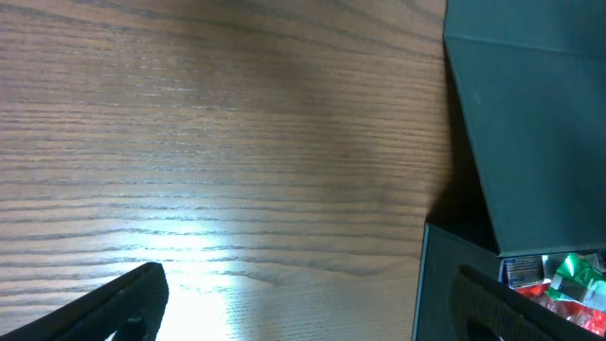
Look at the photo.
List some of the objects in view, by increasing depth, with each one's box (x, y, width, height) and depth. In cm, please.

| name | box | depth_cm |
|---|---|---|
| green wrapped candy | [546, 253, 60, 59] | 23.8 |
| dark green box | [413, 0, 193, 340] | 26.7 |

